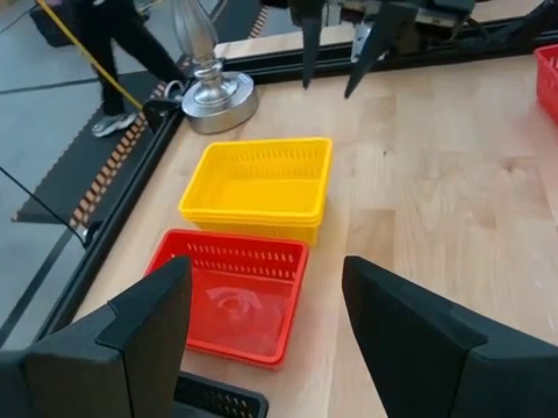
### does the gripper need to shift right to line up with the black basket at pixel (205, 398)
no

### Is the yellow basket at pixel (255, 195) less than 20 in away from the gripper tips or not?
yes

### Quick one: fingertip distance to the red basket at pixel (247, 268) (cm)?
28.5 cm

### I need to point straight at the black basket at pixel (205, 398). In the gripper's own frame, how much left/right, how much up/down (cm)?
3.3 cm left, then 18.7 cm down

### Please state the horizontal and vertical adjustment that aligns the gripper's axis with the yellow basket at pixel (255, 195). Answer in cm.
1.6 cm right, then 8.5 cm down

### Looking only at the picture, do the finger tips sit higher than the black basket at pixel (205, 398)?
yes

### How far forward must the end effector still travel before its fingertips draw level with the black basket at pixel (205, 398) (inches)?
5.3 in

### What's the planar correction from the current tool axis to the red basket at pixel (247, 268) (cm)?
0.3 cm right, then 13.3 cm down

